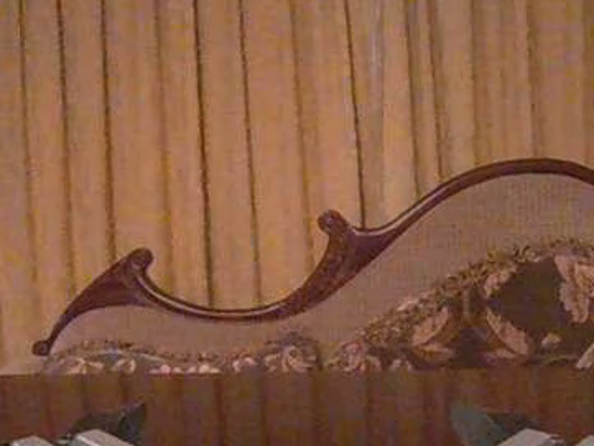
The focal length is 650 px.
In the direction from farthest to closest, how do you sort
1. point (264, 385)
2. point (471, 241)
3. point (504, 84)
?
point (504, 84), point (471, 241), point (264, 385)

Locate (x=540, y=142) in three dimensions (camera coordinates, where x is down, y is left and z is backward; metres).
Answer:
(-0.271, -0.824, -2.237)

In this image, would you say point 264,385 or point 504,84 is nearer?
point 264,385

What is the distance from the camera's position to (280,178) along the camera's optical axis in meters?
2.331

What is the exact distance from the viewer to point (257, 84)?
2.332 metres

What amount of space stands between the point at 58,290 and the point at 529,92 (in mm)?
1861

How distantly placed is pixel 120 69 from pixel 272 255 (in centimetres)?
88.8

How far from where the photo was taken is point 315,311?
5.789 ft

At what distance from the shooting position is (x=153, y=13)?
2376mm

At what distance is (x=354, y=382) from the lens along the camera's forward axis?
545mm

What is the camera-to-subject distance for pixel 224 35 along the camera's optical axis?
2.345 meters

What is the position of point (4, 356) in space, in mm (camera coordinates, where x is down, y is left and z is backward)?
(523, 1150, -2441)

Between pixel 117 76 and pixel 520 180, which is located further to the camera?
pixel 117 76

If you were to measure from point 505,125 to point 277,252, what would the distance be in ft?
2.960

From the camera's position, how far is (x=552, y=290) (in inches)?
56.14

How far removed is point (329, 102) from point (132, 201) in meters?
0.813

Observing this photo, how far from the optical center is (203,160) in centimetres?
236.0

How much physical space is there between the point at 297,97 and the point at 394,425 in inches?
77.19

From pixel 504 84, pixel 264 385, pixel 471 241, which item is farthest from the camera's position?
pixel 504 84

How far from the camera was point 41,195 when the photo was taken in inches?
96.18

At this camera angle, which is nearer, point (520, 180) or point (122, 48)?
point (520, 180)

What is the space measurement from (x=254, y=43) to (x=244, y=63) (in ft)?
0.252

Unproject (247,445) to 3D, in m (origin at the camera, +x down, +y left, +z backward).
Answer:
(0.148, 0.033, -0.417)
